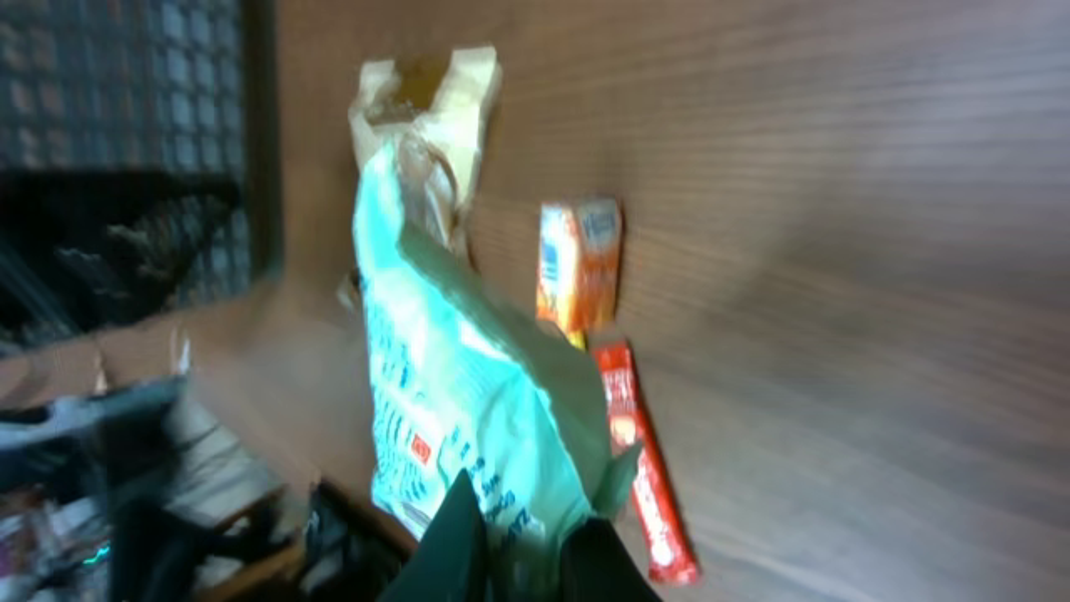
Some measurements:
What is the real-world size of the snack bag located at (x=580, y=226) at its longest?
around 7.4 centimeters
